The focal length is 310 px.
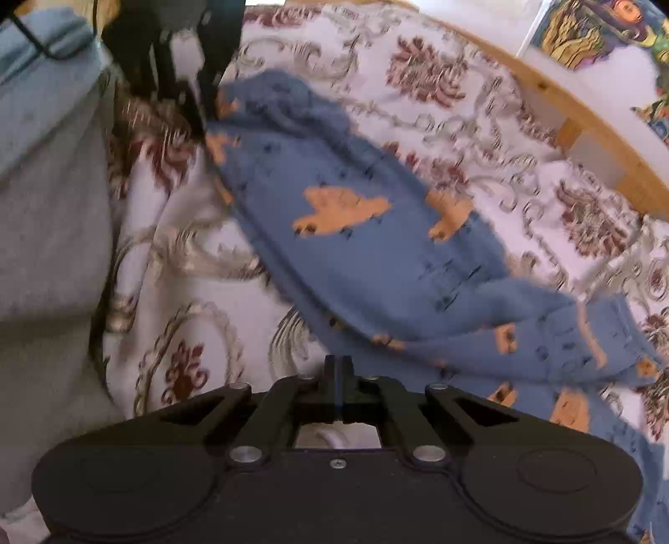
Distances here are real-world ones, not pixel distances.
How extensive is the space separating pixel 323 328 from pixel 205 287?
70mm

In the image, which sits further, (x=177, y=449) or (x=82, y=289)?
(x=82, y=289)

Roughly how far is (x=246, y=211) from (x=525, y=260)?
0.899ft

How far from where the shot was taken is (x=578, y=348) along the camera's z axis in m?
0.188

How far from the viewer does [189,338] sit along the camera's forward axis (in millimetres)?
143

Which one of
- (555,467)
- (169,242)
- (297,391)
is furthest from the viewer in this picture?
(169,242)

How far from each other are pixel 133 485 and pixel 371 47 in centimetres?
56.5

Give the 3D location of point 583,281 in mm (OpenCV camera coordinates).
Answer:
(306, -8, 303)

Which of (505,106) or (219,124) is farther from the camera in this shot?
(505,106)

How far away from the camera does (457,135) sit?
410 millimetres

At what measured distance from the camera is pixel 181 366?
0.134 metres

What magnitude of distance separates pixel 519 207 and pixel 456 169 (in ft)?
0.334

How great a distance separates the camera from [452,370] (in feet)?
0.577

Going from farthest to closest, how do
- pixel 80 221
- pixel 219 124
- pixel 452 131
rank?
1. pixel 452 131
2. pixel 219 124
3. pixel 80 221

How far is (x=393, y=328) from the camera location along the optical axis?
0.605 ft

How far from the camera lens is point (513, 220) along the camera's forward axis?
35.0cm

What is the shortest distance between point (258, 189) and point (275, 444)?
0.199 m

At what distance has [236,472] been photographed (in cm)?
4.8

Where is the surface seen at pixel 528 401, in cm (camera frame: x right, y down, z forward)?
(12.7, 7.6, 17.0)

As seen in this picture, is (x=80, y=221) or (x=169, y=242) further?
(x=169, y=242)

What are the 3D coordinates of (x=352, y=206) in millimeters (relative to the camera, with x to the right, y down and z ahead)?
(11, -66, 246)

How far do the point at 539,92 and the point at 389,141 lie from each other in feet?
1.657

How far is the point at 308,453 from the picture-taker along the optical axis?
0.055 metres
